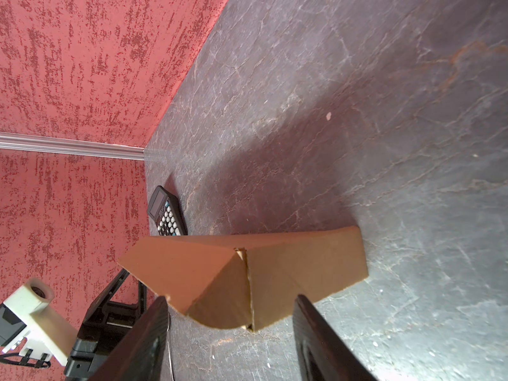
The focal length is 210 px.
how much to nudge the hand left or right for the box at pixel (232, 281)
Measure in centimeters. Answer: Right by 0.4 cm
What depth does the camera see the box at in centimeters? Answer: 11.2 cm
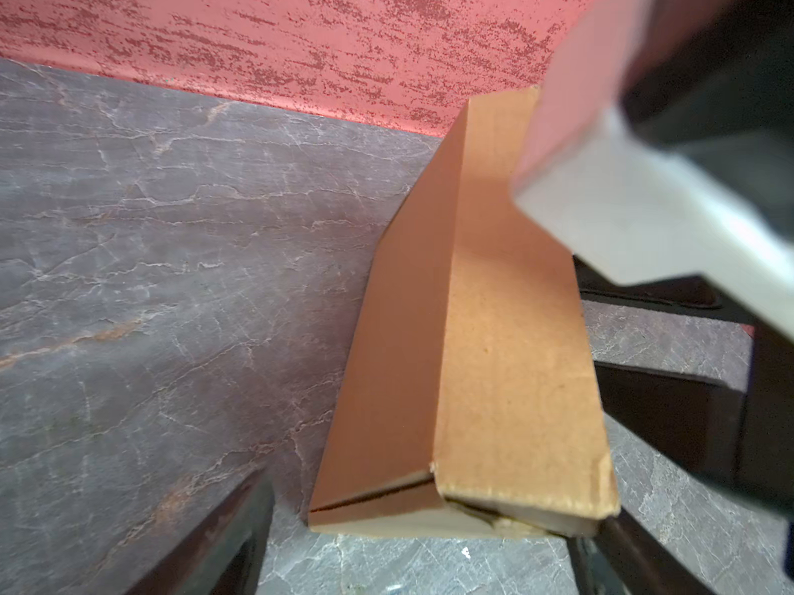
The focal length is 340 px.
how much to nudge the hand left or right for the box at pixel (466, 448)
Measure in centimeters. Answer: Right by 1.3 cm
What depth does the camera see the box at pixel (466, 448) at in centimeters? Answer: 8.1 cm
